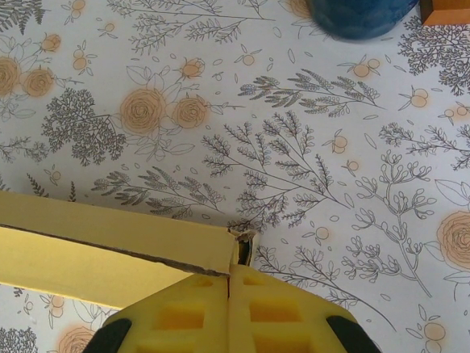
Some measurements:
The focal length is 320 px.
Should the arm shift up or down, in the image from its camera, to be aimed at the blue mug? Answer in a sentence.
Go up.
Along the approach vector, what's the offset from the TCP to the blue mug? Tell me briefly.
16.0 centimetres ahead.
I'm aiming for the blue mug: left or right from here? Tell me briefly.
Right, no doubt.
